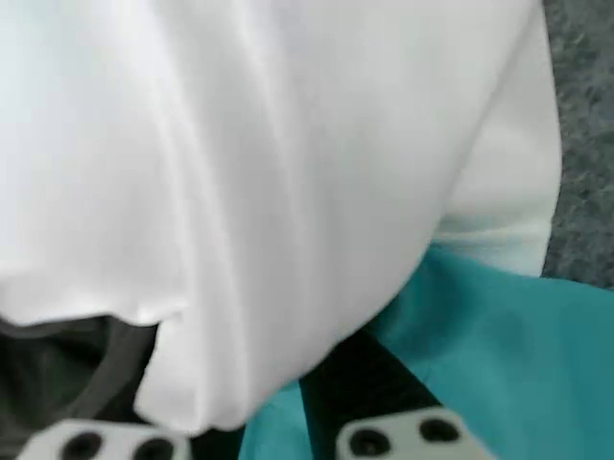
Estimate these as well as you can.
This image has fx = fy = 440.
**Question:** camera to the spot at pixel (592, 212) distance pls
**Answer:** about 4.4 in

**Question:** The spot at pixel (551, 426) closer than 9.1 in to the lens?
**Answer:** yes

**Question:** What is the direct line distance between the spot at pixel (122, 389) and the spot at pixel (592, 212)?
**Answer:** about 4.9 in

